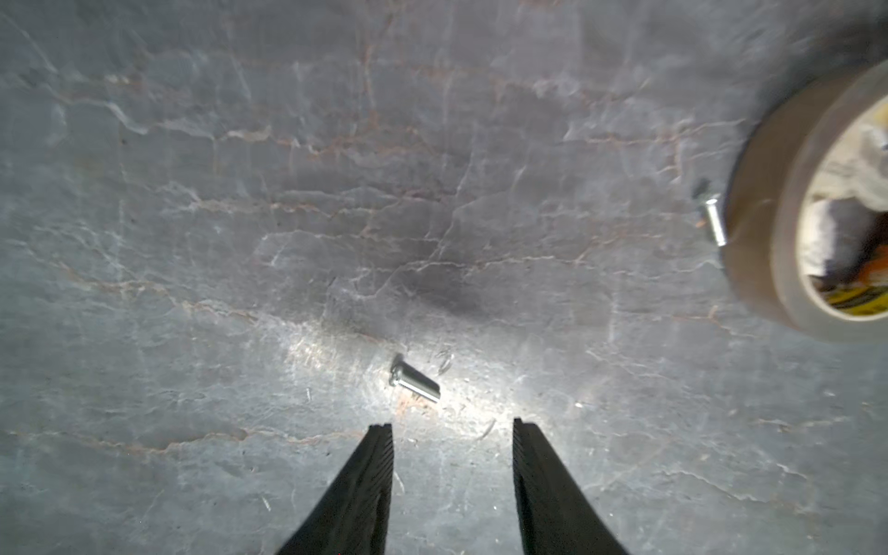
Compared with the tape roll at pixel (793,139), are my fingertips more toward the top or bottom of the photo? bottom
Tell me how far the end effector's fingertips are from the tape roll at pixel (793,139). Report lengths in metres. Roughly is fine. 0.15 metres
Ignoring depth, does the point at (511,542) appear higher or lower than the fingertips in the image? lower
